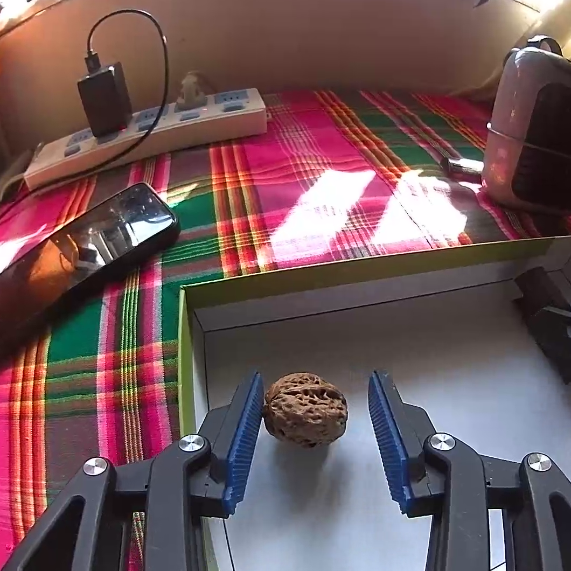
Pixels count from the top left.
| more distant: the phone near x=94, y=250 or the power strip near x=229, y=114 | the power strip |
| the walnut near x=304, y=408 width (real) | 0.030m |
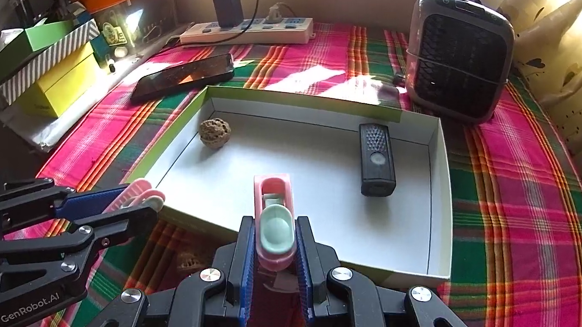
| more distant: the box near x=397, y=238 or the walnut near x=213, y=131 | the walnut |
